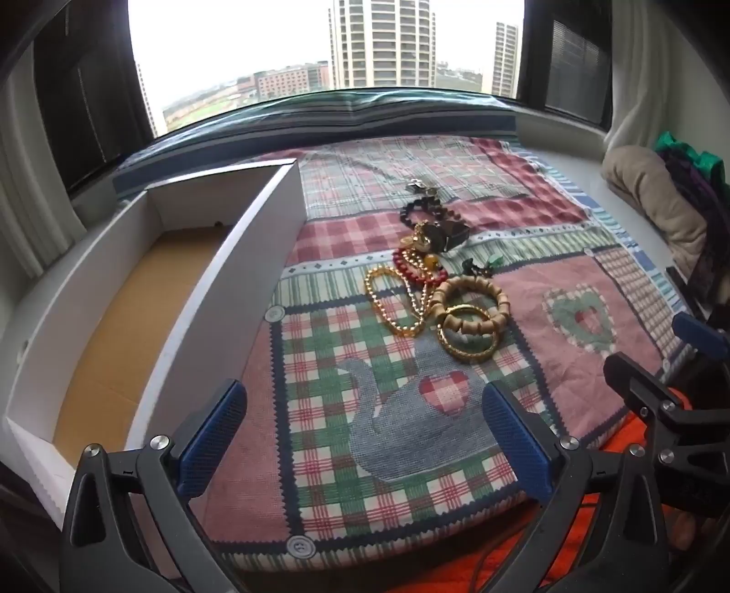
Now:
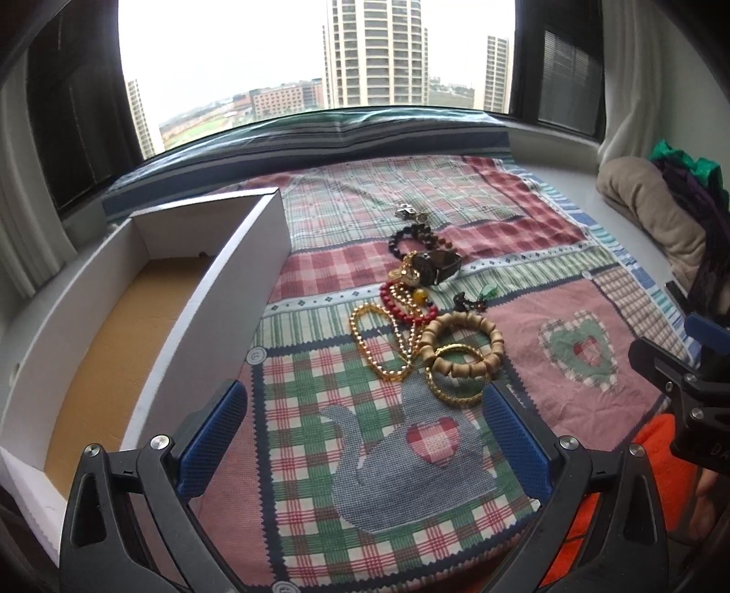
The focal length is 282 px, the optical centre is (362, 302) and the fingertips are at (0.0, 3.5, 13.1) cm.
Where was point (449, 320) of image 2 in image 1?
[458, 282]
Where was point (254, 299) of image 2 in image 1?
[271, 265]
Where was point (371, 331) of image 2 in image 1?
[385, 291]
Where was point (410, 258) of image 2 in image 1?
[421, 226]
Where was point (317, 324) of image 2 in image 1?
[333, 284]
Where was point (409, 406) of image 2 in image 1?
[422, 359]
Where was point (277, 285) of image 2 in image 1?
[294, 250]
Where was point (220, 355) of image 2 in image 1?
[238, 316]
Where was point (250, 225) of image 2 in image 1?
[267, 195]
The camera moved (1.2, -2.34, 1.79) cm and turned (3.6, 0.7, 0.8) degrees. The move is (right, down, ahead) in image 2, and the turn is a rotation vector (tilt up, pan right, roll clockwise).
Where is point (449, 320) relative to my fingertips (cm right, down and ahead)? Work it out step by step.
Same point in image 1: (458, 282)
Lens distortion: small
Corrected for the turn = (458, 282) rotated by (-3.6, -0.7, -0.8) degrees = (454, 298)
Parallax in y = 298 − 320 = -22 px
Pixels from centre = 298 − 302 = -4 px
Depth = (focal length × move down − pixels from centre × move ahead) / parallax = (282 × (-2.34) − (-4) × 1.79) / (-22) = (-659.88 − (-7.16)) / (-22) = -652.72 / (-22) = 29.7 cm
Right of the camera ≈ 9.4 cm
Down from the camera ≈ 2.0 cm
From the fingertips = (right, down, depth) − fingertips = (9.4, 2.0, 29.7) − (0.0, 3.5, 13.1) = (9.4, -1.5, 16.6) cm
Between the fingers? no
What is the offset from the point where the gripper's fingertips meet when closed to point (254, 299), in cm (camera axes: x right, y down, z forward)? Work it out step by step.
Same point in image 1: (271, 265)
Lens distortion: too large to triangulate
Depth ≈ 29.6 cm
Right of the camera ≈ -12.0 cm
Down from the camera ≈ -0.3 cm
From the fingertips = (right, down, depth) − fingertips = (-12.0, -0.3, 29.6) − (0.0, 3.5, 13.1) = (-12.0, -3.8, 16.5) cm
Between the fingers? no
